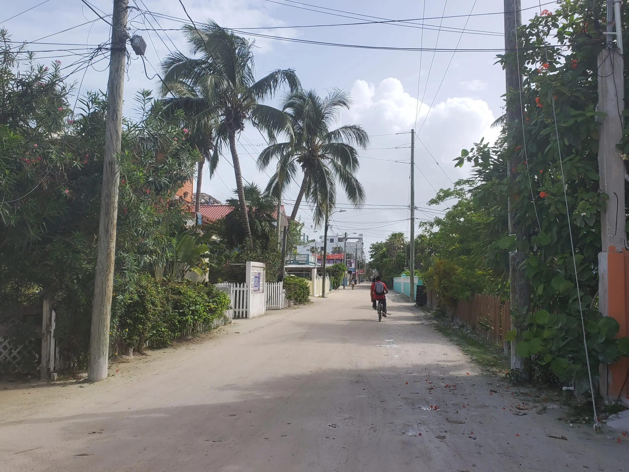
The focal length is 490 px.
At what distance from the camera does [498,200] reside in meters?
7.82

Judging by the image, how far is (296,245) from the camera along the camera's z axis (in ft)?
148

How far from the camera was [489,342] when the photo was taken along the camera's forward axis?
522 inches

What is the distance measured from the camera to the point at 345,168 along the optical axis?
29016mm

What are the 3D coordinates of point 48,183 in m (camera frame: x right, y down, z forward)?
(-4.12, -0.82, 7.65)

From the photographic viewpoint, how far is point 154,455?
4.86 metres

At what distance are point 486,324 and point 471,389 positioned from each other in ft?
19.1

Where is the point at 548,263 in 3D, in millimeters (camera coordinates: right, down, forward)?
(3360, 397, 7086)

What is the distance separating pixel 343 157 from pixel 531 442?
2414 centimetres

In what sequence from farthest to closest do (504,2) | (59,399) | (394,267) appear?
1. (394,267)
2. (504,2)
3. (59,399)

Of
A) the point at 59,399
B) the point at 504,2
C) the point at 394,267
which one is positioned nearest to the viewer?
the point at 59,399

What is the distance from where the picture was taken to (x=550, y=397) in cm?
716

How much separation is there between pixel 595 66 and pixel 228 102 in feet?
55.5

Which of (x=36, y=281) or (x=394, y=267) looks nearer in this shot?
(x=36, y=281)

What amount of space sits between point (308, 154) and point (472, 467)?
2462 centimetres

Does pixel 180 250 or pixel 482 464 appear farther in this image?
pixel 180 250

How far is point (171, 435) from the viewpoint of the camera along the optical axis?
18.0 ft

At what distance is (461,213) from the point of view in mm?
18062

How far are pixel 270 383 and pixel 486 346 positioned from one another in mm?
6944

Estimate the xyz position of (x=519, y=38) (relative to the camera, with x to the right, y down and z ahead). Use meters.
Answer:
(3.40, -3.27, 8.18)

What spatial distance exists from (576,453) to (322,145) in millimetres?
24820

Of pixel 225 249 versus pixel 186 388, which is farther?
pixel 225 249

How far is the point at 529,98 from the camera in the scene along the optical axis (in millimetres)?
7750
